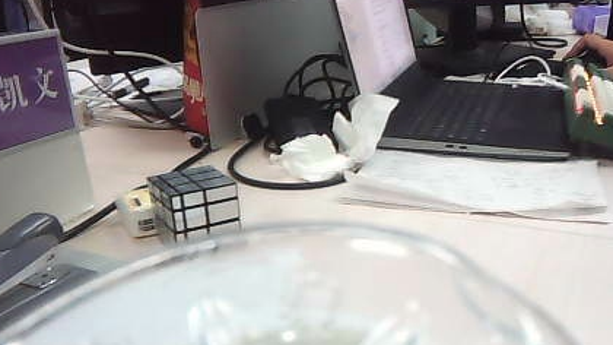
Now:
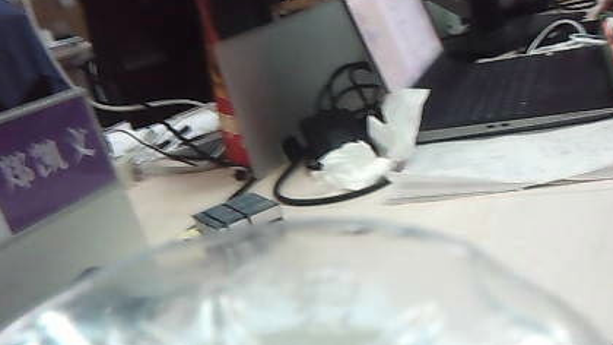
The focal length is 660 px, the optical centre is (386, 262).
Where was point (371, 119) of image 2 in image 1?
[338, 115]
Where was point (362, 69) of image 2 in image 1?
[335, 62]
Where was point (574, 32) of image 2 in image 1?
[540, 71]
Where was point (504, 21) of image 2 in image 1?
[477, 42]
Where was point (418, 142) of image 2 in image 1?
[378, 147]
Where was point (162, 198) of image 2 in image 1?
[113, 149]
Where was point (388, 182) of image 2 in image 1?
[344, 180]
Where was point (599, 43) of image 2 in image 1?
[561, 86]
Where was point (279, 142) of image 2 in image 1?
[241, 117]
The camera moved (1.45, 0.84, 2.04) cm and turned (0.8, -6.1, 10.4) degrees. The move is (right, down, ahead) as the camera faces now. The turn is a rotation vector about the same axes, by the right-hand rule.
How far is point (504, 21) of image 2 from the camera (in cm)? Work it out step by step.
Same point in image 1: (477, 42)
Lens distortion: small
With the camera's turn undone = (477, 42) rotated by (-0.8, 6.1, -10.4) degrees = (508, 29)
Shift in y = 29 - 21 = 8 px, too small to triangulate
Depth by eye ≈ 139.4 cm
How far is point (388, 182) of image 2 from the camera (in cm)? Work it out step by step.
Same point in image 1: (344, 180)
Lens distortion: small
With the camera's turn undone = (344, 180) rotated by (-0.8, 6.1, -10.4) degrees = (401, 192)
Shift in x = 401 - 388 = 13 px
Pixels from centre = 401 - 386 = 15 px
Depth = (focal length · move right - pixels from centre · move ahead) / shift = (660 · 1.45 - 15 · 2.04) / 13 = (957 - 30.6) / 13 = 926.4 / 13 = 71.3 cm
